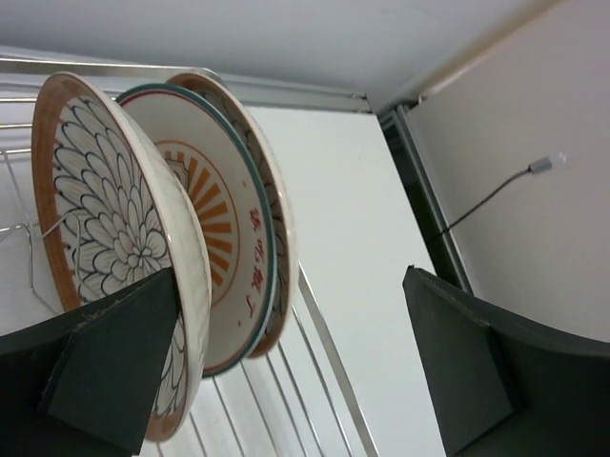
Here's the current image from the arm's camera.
Input: how much further forward from the fingertips to the dish rack near [289, 402]
(a) 1.2 inches
(b) 1.7 inches
Output: a
Input: How far laterally do the gripper fingers have to travel to be aligned with the dish rack near [289, 402]?
Output: Left by 0.5 inches.
